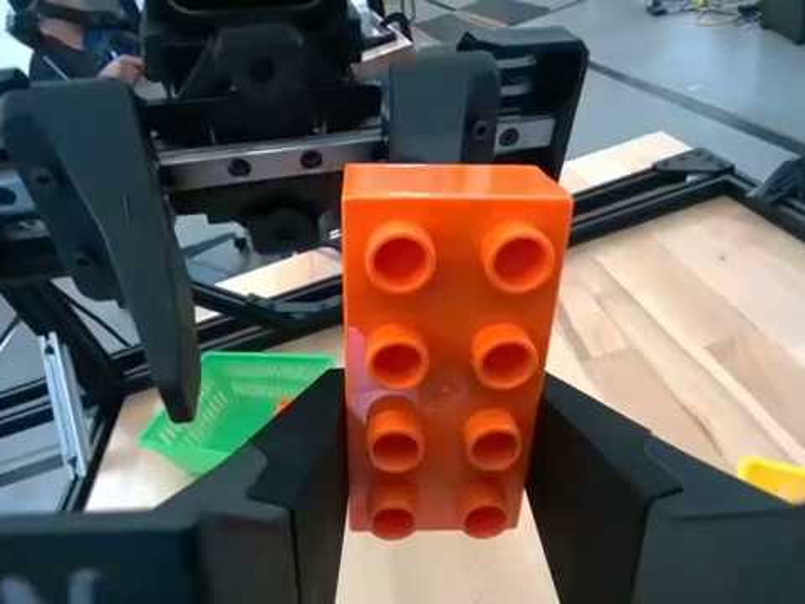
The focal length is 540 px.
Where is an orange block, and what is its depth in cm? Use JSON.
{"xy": [453, 229], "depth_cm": 7.4}
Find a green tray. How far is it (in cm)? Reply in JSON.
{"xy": [249, 378], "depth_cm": 51.5}
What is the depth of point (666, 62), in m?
3.018
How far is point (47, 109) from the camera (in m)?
0.126
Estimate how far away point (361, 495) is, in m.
0.093
